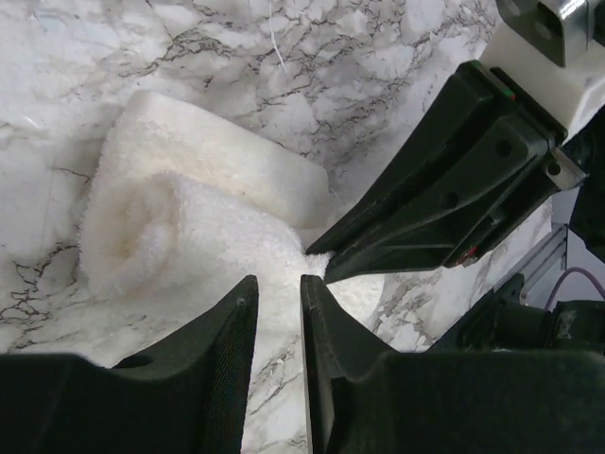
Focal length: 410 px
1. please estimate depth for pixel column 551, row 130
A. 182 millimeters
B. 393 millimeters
A. 182 millimeters
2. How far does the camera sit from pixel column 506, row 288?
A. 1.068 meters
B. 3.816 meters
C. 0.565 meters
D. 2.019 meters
C. 0.565 meters
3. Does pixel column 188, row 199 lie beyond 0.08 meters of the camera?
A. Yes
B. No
A. Yes
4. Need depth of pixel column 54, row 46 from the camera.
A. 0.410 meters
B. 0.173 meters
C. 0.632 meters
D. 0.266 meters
B. 0.173 meters
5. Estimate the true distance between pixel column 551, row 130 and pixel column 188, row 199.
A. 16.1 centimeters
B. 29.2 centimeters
A. 16.1 centimeters
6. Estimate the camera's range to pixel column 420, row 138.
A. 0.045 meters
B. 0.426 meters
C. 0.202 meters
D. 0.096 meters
C. 0.202 meters
